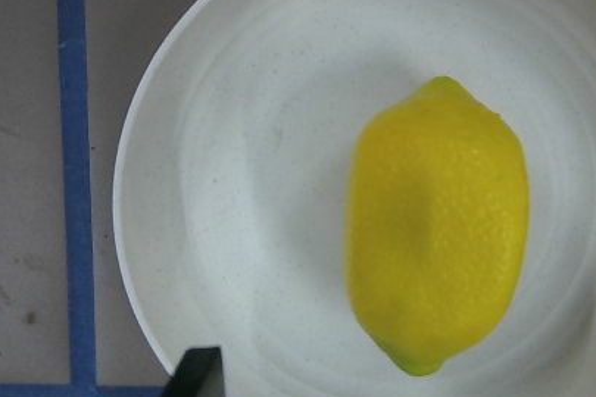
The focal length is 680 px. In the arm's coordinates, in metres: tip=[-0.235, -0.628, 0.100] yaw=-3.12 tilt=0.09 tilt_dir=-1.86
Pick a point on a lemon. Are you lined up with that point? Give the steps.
Lemon: at (437, 186)
Going straight down, the gripper lands at: (414, 308)
Offset right in the picture ~ 0.008 m
Offset up in the picture ~ 0.035 m
Picture right, in the arm's axes = (cos(yaw), sin(yaw)) = (cos(-3.12), sin(-3.12)) = (-1.000, -0.022)
Picture up, in the arm's axes = (-sin(yaw), cos(yaw)) = (0.022, -1.000)
Move = offset right * picture right + offset up * picture up = 0.008 * (-1.000, -0.022) + 0.035 * (0.022, -1.000) = (-0.007, -0.035) m
Target = tip + move = (-0.235, -0.628) + (-0.007, -0.035) = (-0.242, -0.663) m
Distance to move = sqrt((-0.007)**2 + (-0.035)**2) = 0.036 m
Lined up (within 0.02 m)? 0.036 >= 0.02, so no
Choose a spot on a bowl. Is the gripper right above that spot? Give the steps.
Bowl: at (365, 8)
Going straight down, the gripper lands at: (414, 308)
Offset right in the picture ~ -0.011 m
Offset up in the picture ~ 0.092 m
Picture right, in the arm's axes = (cos(yaw), sin(yaw)) = (cos(-3.12), sin(-3.12)) = (-1.000, -0.022)
Picture up, in the arm's axes = (-sin(yaw), cos(yaw)) = (0.022, -1.000)
Move = offset right * picture right + offset up * picture up = -0.011 * (-1.000, -0.022) + 0.092 * (0.022, -1.000) = (0.013, -0.092) m
Target = tip + move = (-0.235, -0.628) + (0.013, -0.092) = (-0.222, -0.720) m
Distance to move = sqrt(0.013**2 + (-0.092)**2) = 0.093 m
Lined up (within 0.02 m)? 0.093 >= 0.02, so no
